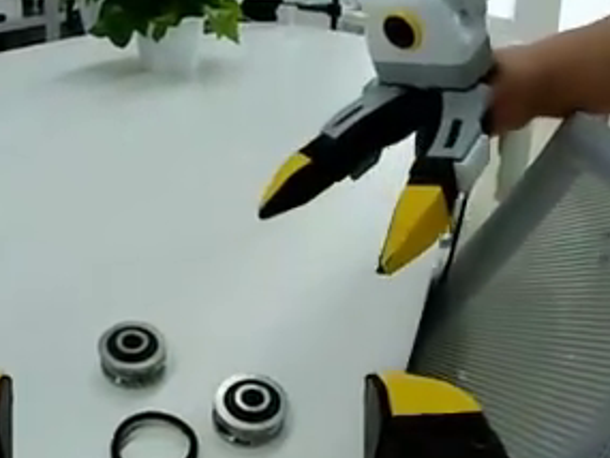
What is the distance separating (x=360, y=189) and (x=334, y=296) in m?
0.199

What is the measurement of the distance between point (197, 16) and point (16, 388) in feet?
2.706

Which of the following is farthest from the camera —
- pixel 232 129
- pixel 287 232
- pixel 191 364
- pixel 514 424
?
pixel 232 129

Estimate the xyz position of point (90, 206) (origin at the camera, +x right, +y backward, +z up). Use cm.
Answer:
(-20.9, -41.0, 1.9)

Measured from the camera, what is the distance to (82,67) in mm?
880

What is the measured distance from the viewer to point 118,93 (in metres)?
0.744

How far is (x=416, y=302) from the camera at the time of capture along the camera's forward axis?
36.6 centimetres

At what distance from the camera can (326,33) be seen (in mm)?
1755

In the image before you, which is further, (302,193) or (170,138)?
(170,138)

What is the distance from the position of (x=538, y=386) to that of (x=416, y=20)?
22.4 centimetres

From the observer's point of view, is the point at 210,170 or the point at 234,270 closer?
the point at 234,270

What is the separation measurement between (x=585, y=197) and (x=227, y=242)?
29.6 cm

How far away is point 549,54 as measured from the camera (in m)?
0.298

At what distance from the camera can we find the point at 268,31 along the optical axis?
1639 millimetres

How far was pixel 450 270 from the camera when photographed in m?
0.400

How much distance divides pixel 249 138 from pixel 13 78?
1.937 ft

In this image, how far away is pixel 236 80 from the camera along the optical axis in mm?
897

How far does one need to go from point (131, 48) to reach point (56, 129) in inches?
25.73

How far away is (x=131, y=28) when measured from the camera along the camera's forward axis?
0.808 metres

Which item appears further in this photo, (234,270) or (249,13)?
(249,13)

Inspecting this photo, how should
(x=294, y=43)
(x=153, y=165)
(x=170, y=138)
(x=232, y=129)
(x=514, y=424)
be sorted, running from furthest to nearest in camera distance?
(x=294, y=43), (x=232, y=129), (x=170, y=138), (x=153, y=165), (x=514, y=424)

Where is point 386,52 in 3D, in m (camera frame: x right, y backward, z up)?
(0.056, -0.272, 0.110)

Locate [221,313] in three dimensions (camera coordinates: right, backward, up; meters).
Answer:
(-0.059, -0.322, -0.062)
